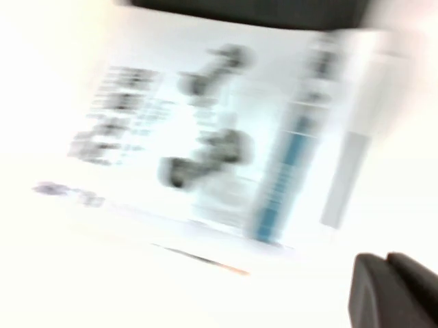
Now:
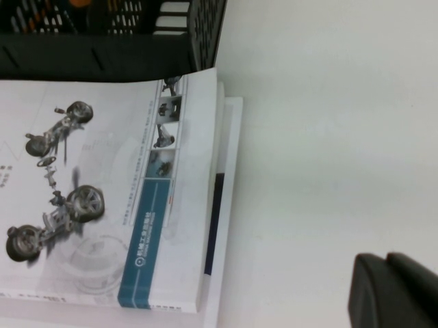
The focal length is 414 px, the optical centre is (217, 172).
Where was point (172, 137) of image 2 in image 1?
[318, 95]
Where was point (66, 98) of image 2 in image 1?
[222, 41]
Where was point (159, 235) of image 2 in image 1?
[295, 188]
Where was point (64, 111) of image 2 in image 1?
[220, 54]
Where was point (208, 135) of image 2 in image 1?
[356, 99]
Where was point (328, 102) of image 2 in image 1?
out of view
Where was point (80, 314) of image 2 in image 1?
[218, 238]
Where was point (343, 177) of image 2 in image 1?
out of view
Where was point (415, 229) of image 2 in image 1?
out of view
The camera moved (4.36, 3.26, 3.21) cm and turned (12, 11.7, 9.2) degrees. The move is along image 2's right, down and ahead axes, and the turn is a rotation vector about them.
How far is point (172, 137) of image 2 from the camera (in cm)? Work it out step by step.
In image 1: (318, 95)
Lens distortion: small
With the camera's turn undone = (318, 95) rotated by (-12, -11.7, -9.2) degrees = (224, 176)
Shift in x = 224 − 172 = 52 px
Pixels from centre = 224 − 217 = 7 px
Depth = (focal length × move right − pixels from centre × move ahead) / shift = (414 × 4.36 − 7 × 3.21) / 52 = (1805.04 − 22.47) / 52 = 1782.57 / 52 = 34.3 cm
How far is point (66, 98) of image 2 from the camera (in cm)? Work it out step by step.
In image 1: (222, 41)
Lens distortion: small
With the camera's turn undone = (222, 41) rotated by (-12, -11.7, -9.2) degrees = (124, 137)
Shift in x = 124 − 66 = 58 px
Pixels from centre = 124 − 217 = -93 px
Depth = (focal length × move right − pixels from centre × move ahead) / shift = (414 × 4.36 − (-93) × 3.21) / 58 = (1805.04 − (-298.53)) / 58 = 2103.57 / 58 = 36.3 cm
